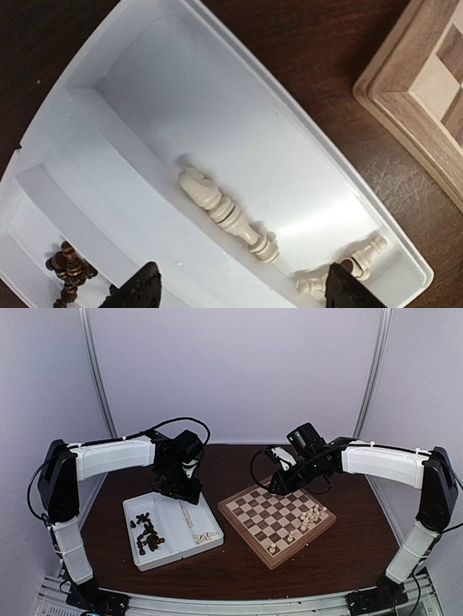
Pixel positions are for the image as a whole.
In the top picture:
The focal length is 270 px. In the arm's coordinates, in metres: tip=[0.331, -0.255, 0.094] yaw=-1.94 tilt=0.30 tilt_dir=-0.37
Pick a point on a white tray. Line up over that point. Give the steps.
White tray: pixel (241, 124)
Spot straight below the gripper: (244, 208)
Gap right in the picture ≈ -0.003 m
Gap up in the picture ≈ 0.054 m
Picture right, in the arm's axes = (cos(yaw), sin(yaw)) = (cos(-1.94), sin(-1.94)) = (-0.361, -0.933)
Picture up, in the arm's axes = (-sin(yaw), cos(yaw)) = (0.933, -0.361)
Move = gap right × picture right + gap up × picture up = -0.003 × (-0.361, -0.933) + 0.054 × (0.933, -0.361) = (0.051, -0.017) m
Target = tip + move = (0.331, -0.255) + (0.051, -0.017) = (0.382, -0.272) m
Distance to move = √(0.051² + (-0.017)²) = 0.054 m
Lined up to begin with (within 0.02 m)? 0.054 ≥ 0.02, so no
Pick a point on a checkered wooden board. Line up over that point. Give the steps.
Checkered wooden board: pixel (449, 91)
Spot straight below the gripper: (244, 208)
Gap right in the picture ≈ 0.134 m
Gap up in the picture ≈ 0.079 m
Picture right, in the arm's axes = (cos(yaw), sin(yaw)) = (cos(-1.94), sin(-1.94)) = (-0.361, -0.933)
Picture up, in the arm's axes = (-sin(yaw), cos(yaw)) = (0.933, -0.361)
Move = gap right × picture right + gap up × picture up = 0.134 × (-0.361, -0.933) + 0.079 × (0.933, -0.361) = (0.025, -0.154) m
Target = tip + move = (0.331, -0.255) + (0.025, -0.154) = (0.356, -0.409) m
Distance to move = √(0.025² + (-0.154)²) = 0.156 m
Lined up to begin with (within 0.02 m)? 0.156 ≥ 0.02, so no
